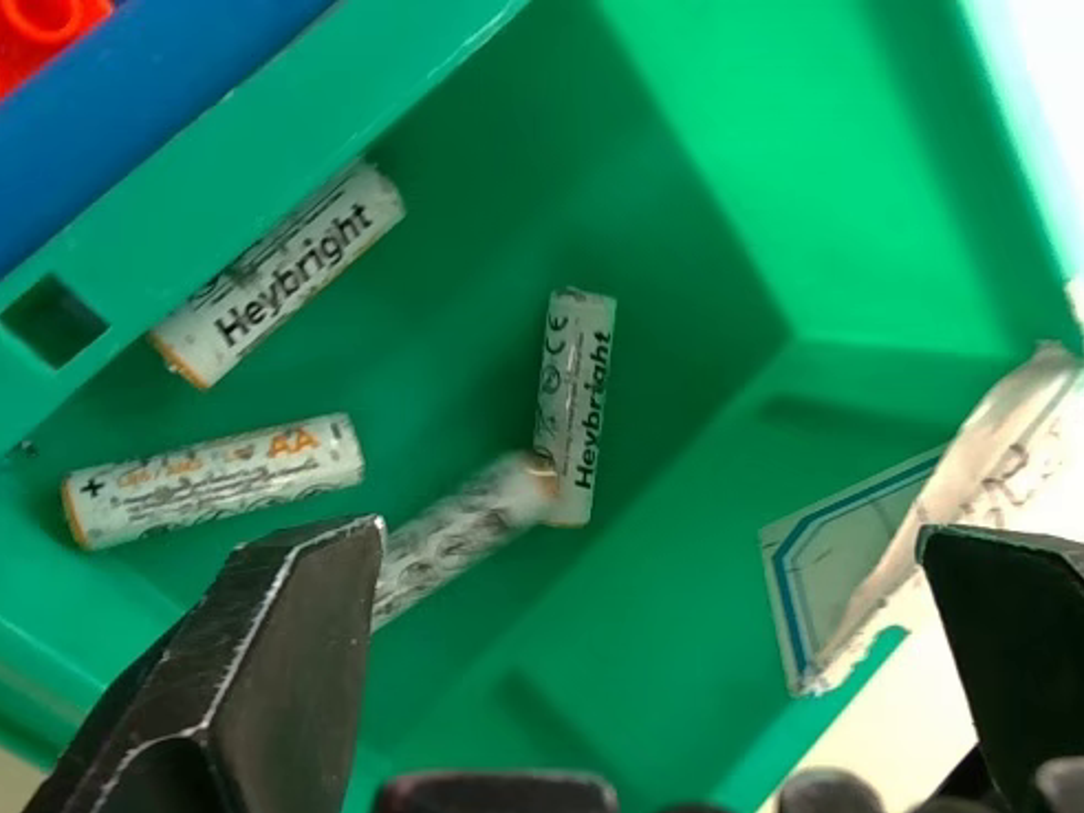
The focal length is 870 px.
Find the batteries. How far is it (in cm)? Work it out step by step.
Position in the image: (580, 404)
Opposite edges: (555, 524), (584, 292)
Span in the image = √((584 − 555)² + (524 − 292)²) = 234 px
Physical span ≈ 5.6 cm
Depth = focal length × physical span ÷ span in the image = 870 × 5.6 ÷ 234 = 20.8 cm
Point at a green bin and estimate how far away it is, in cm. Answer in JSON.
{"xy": [778, 243], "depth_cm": 21.6}
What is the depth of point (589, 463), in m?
0.215
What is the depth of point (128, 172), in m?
0.093
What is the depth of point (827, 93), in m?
0.154
